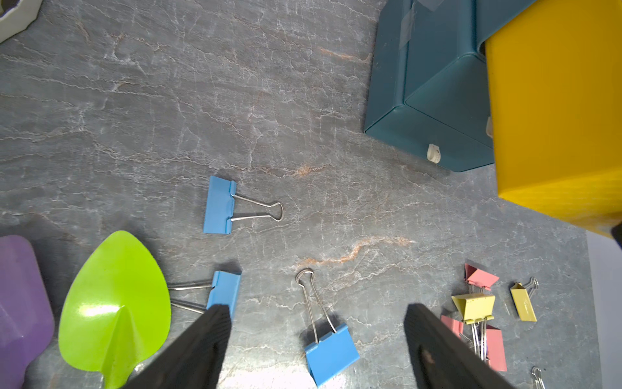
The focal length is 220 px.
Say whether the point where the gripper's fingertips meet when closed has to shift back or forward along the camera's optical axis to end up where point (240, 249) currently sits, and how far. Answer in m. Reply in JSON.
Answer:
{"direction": "forward", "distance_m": 0.130}

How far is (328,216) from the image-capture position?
0.879 ft

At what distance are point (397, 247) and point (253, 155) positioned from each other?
0.715 feet

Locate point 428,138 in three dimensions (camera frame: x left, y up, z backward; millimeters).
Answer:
(-148, 65, -284)

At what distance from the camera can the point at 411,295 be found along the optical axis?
11.57 inches

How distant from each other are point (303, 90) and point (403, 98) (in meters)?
0.124

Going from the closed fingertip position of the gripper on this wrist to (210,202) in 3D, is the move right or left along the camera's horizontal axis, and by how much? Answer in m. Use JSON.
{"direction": "left", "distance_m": 0.098}

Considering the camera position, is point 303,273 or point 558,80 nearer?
point 558,80

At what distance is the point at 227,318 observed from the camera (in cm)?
10.0

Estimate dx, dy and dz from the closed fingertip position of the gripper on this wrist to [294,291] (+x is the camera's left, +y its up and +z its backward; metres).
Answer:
(0.021, -0.052, -0.144)

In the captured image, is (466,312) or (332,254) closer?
(332,254)

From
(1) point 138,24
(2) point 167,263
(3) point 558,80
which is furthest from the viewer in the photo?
(1) point 138,24

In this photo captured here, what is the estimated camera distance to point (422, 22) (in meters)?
0.233

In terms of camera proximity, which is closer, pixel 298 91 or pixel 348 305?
pixel 348 305

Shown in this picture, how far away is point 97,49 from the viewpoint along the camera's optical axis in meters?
0.208

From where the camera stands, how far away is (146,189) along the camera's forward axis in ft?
0.669

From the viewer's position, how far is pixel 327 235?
0.865ft

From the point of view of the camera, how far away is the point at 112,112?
8.02 inches

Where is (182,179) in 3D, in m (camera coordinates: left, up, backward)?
(0.130, 0.011, -0.216)

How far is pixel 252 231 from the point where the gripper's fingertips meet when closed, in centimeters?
15.2

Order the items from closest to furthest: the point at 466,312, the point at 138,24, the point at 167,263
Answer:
the point at 167,263 → the point at 138,24 → the point at 466,312

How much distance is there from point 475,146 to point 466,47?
0.146 meters

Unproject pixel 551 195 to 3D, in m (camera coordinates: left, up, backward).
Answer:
(-0.134, -0.002, -0.123)

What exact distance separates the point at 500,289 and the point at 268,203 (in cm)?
40.2

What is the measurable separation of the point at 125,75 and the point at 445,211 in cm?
43.4

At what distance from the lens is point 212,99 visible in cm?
24.0

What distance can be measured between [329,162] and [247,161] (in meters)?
0.101
